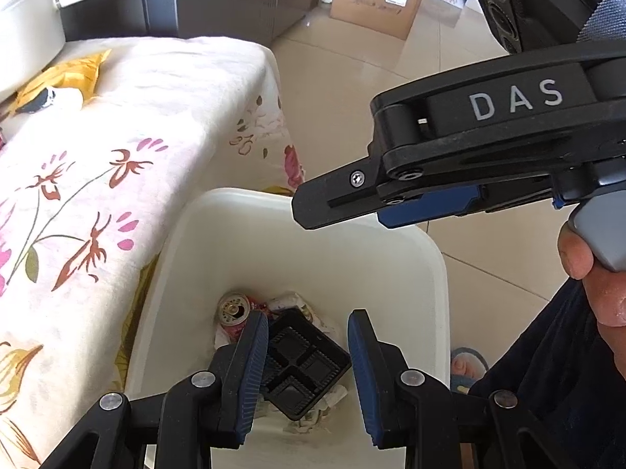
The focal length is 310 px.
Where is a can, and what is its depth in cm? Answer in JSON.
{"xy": [235, 308], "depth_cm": 38.5}
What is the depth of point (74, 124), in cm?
19.9
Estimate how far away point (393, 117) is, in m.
0.070
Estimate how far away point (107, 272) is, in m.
0.144
